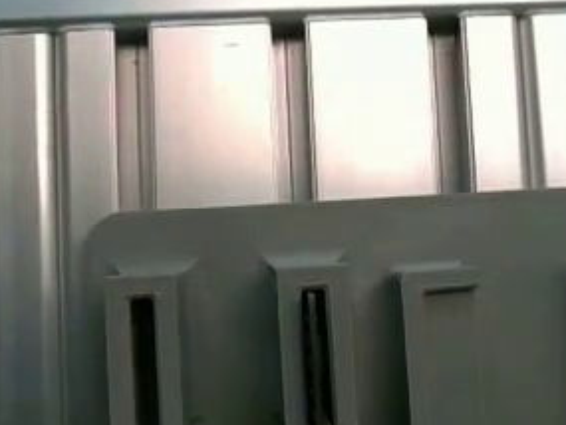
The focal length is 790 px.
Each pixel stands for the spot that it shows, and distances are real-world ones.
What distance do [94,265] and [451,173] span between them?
9.2cm

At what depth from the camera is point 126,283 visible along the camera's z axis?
16.5 cm

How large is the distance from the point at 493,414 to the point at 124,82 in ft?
0.399

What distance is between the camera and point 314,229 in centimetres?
19.0

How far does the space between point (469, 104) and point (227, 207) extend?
67 mm

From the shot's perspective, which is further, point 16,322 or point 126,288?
point 16,322

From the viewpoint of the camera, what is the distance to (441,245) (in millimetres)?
191

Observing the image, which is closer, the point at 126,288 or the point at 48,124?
the point at 126,288

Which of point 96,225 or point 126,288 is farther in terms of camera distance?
point 96,225

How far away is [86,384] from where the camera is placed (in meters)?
0.189

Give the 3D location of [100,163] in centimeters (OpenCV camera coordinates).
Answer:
(-4.5, -1.2, 19.3)

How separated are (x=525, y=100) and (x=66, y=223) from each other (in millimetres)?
120

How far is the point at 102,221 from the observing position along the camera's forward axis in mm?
187

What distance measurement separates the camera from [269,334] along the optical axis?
18.9 centimetres

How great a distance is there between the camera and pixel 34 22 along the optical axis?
193mm

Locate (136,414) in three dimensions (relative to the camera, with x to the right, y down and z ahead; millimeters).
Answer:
(-31, 42, 165)

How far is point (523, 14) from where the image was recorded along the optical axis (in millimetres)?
205
